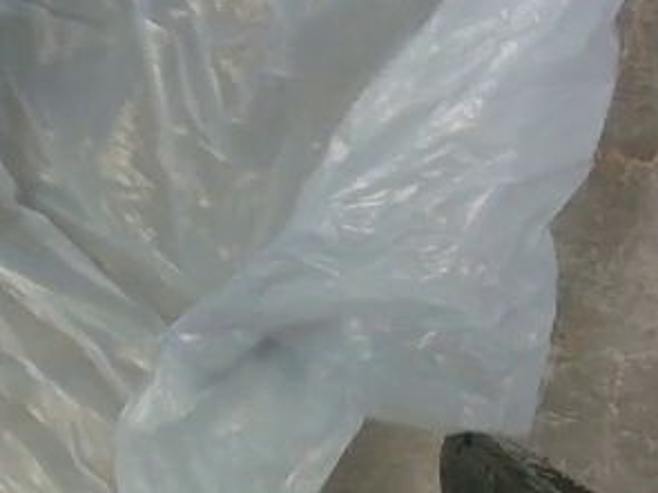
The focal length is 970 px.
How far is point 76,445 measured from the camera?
0.26 meters

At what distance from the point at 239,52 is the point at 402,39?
4.7 cm

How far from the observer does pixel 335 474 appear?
269 millimetres

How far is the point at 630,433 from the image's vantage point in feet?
0.91

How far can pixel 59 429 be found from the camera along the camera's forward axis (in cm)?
26.3

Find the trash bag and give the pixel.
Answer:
[7, 110]

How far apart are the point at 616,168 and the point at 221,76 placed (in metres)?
0.12

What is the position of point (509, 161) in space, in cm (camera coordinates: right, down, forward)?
(3.9, -1.8, 22.4)

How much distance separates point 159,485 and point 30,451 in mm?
45

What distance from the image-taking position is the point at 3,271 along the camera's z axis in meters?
0.27

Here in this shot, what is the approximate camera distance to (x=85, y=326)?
0.881 ft

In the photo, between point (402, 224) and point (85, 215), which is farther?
point (85, 215)

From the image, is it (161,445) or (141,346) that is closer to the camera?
(161,445)

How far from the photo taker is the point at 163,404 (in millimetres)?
238

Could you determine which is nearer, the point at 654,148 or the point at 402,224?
the point at 402,224

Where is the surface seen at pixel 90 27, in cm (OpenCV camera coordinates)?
(-7.0, -6.3, 27.9)

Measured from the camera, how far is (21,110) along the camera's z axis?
27.4 cm

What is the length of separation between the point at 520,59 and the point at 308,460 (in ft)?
0.35
